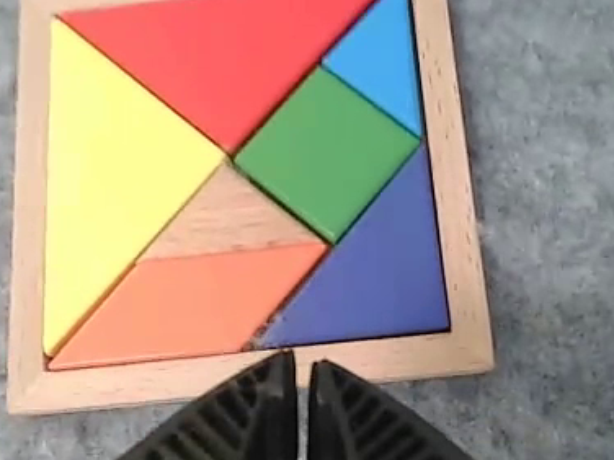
In this image, the depth of pixel (x=116, y=312) is roughly 19.6 centimetres.
In camera coordinates, pixel (x=93, y=439) has a depth of 19.0 centimetres.
Measured point to point, pixel (x=428, y=194) and pixel (x=116, y=312) are 8.7 centimetres apart.
Along the camera's viewing axis, pixel (x=480, y=7) is 20.3 centimetres out.
From the lens, pixel (x=428, y=194) is about 19.1 centimetres away.
